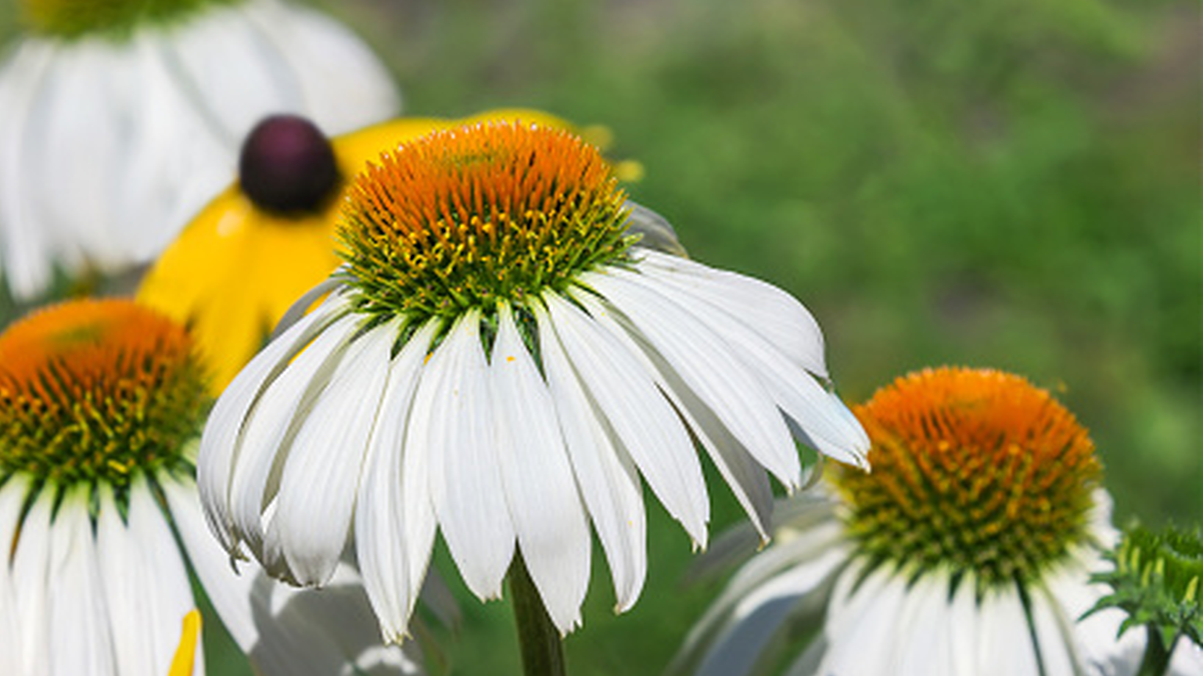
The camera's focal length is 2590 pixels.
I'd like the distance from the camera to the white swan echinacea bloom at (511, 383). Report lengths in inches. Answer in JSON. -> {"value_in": 11.2}
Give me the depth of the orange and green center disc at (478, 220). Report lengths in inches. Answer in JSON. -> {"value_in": 11.9}
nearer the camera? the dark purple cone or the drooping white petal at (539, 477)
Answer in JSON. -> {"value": "drooping white petal"}
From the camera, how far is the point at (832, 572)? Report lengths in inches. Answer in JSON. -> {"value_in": 13.8}
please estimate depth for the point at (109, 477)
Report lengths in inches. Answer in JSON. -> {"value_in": 13.8}
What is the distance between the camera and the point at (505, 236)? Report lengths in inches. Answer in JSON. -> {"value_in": 11.9}
